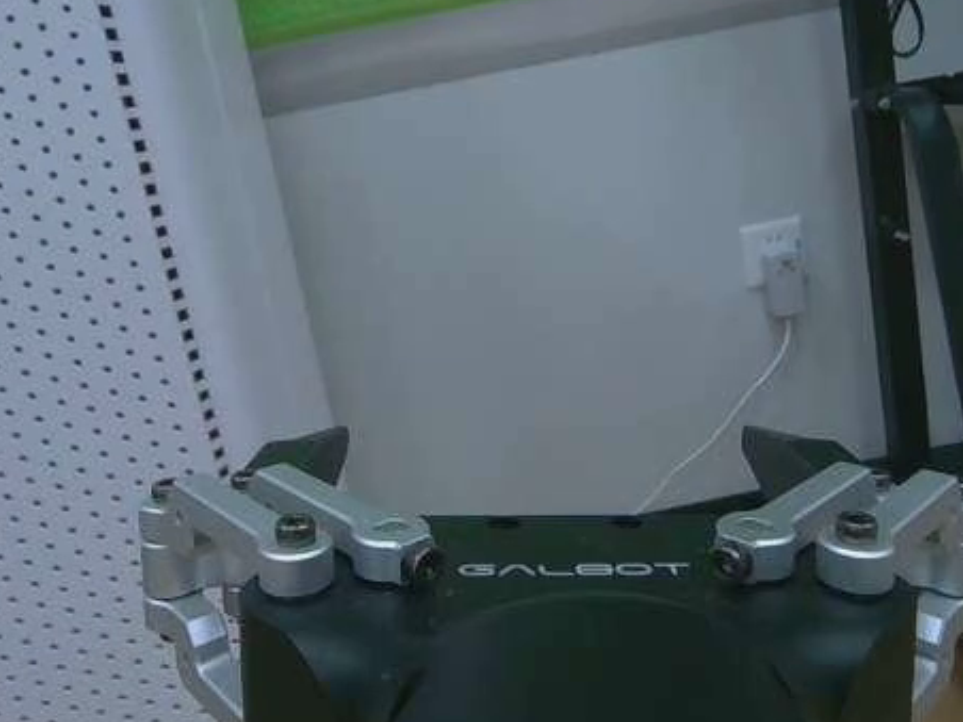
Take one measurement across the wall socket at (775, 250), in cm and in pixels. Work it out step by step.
Physical size ≈ 7.5 cm
Edge pixels: (744, 254), (801, 248)
Size in pixels = √((801 − 744)² + (254 − 248)²) = 57 px
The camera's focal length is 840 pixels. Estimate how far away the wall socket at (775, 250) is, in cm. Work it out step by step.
Depth = focal length × physical size / size in pixels = 840 × 7.5 / 57 = 110.5 cm
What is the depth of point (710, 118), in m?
1.081
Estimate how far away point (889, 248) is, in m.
0.994
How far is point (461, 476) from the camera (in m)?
1.141
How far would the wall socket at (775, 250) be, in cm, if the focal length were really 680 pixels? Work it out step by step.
Depth = focal length × physical size / size in pixels = 680 × 7.5 / 57 = 89.5 cm
